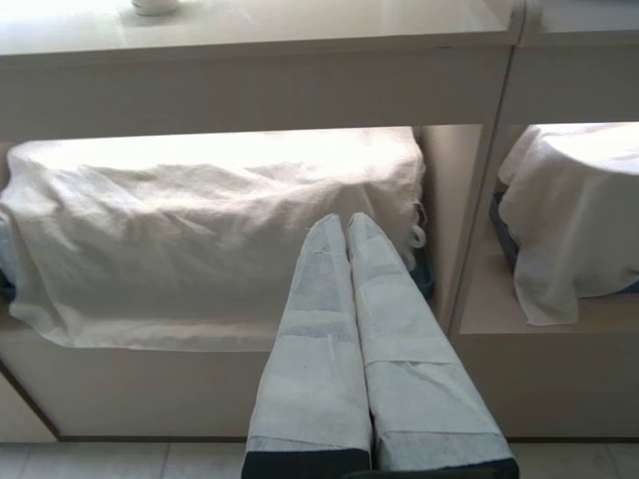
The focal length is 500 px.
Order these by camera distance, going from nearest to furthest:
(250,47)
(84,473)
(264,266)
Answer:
(250,47) → (264,266) → (84,473)

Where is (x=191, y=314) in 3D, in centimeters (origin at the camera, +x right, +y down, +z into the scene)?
(-22.6, 13.3, 87.0)

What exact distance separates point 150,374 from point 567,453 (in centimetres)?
90.6

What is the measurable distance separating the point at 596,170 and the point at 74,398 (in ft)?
3.421

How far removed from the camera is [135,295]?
0.873m

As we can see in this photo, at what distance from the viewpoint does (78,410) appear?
102.9cm

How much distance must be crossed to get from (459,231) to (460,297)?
0.131m

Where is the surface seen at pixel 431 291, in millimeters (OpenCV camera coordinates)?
(193, 90, 864)

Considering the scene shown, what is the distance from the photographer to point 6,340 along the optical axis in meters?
0.882

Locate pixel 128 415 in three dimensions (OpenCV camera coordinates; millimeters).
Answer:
(-408, 377, 1041)

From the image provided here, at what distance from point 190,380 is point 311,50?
66.8 centimetres

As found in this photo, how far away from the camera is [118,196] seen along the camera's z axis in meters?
0.855

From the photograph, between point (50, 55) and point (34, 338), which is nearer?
point (50, 55)

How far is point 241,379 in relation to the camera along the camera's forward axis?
0.935 m

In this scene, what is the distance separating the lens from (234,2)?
61.5 centimetres

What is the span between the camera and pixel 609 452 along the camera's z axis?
109.4cm

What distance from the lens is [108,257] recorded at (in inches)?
33.68

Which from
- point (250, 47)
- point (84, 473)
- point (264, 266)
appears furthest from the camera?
point (84, 473)

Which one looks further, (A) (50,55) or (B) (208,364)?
(B) (208,364)

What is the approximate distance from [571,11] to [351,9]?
23.4 centimetres

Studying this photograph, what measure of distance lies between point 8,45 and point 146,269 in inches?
16.24

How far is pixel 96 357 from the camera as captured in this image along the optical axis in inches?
35.32
